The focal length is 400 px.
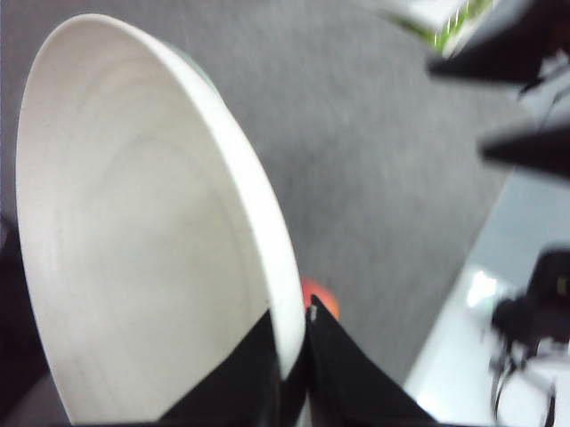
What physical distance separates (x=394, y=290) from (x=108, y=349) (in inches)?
14.03

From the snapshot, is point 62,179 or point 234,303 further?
point 62,179

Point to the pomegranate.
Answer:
(325, 303)

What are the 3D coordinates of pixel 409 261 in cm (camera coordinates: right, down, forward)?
(14.4, 6.2, 51.9)

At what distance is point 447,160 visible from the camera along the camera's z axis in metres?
0.621

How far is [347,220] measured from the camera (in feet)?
1.740

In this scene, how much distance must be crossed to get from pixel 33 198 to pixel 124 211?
2.64 inches

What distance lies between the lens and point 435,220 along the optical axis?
1.835 feet

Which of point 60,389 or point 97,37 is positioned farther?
point 60,389

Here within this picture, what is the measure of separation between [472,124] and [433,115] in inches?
2.73

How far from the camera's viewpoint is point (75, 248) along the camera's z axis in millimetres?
223

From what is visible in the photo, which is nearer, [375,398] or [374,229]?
[375,398]

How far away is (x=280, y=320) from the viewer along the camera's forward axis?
0.309 feet

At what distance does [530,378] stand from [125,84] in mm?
513

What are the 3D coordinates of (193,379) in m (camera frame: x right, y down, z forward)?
(-0.043, 0.070, 0.170)

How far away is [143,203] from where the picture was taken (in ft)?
0.597

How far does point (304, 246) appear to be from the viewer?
0.498 metres

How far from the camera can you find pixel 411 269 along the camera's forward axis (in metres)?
0.512
